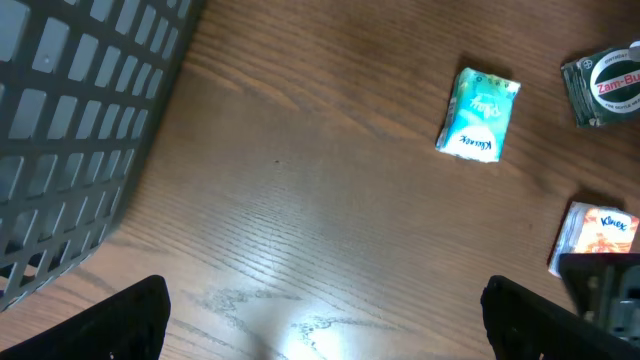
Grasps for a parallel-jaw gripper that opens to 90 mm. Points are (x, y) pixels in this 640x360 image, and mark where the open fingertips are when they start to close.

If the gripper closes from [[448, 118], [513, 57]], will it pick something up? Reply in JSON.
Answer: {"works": false, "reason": "finger_hits_object"}

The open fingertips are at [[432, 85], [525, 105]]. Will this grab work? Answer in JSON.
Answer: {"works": true}

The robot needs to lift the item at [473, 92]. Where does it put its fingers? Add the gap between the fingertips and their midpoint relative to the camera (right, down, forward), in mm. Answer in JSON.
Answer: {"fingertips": [[429, 101], [517, 123]], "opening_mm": 86, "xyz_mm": [143, -65, 307]}

